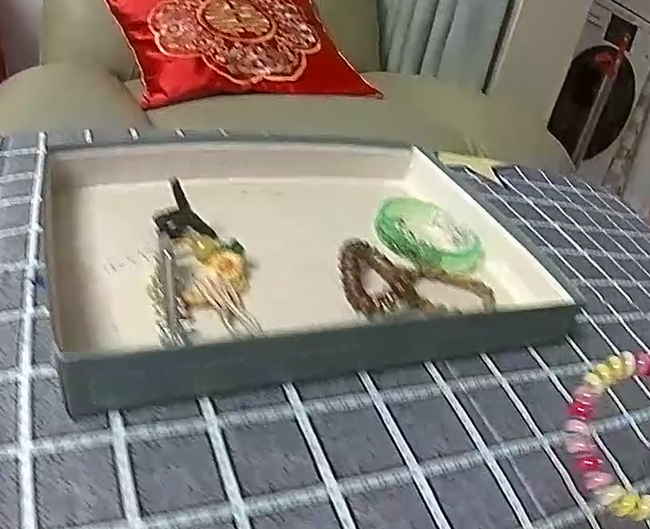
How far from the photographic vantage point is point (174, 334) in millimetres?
251

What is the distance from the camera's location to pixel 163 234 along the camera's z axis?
0.997ft

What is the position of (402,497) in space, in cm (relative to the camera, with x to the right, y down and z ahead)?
(3.2, 9.2, 21.0)

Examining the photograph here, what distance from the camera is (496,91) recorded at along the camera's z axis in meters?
1.320

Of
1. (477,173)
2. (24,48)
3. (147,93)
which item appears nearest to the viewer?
(477,173)

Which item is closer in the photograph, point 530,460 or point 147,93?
point 530,460

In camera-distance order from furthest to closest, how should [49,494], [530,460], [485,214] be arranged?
[485,214] → [530,460] → [49,494]

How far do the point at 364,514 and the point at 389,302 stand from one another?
131 mm

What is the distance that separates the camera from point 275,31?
96.4cm

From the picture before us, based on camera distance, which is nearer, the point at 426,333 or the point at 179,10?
the point at 426,333

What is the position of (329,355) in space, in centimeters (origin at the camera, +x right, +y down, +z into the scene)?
(0.2, 4.0, 24.6)

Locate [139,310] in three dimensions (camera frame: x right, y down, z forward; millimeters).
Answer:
(-91, 20, 264)

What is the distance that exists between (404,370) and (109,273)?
16.3cm

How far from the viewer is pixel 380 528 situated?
0.639 ft

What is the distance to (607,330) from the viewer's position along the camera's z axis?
36.3 centimetres

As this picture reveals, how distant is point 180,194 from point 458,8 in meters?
1.134

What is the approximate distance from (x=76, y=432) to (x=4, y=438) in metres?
0.031

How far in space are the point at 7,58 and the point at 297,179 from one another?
4.484ft

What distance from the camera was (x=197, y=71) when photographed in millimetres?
858

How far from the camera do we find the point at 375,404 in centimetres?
25.0

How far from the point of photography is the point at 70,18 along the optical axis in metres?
0.995

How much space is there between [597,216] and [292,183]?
0.346 m
